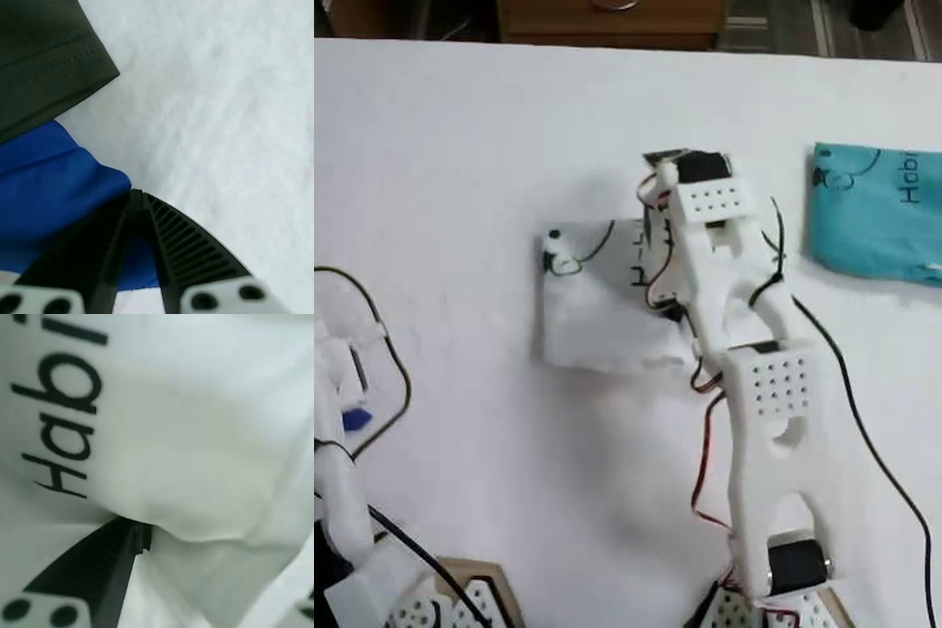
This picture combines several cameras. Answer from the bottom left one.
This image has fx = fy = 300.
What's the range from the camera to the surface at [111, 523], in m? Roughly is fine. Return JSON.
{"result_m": 0.12}
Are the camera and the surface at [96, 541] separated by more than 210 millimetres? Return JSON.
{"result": false}
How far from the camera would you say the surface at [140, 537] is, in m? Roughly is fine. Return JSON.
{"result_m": 0.13}
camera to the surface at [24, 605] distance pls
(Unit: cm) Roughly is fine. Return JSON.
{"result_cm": 8}
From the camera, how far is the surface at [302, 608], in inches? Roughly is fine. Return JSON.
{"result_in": 3}
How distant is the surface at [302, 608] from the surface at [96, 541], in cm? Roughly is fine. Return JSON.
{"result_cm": 7}
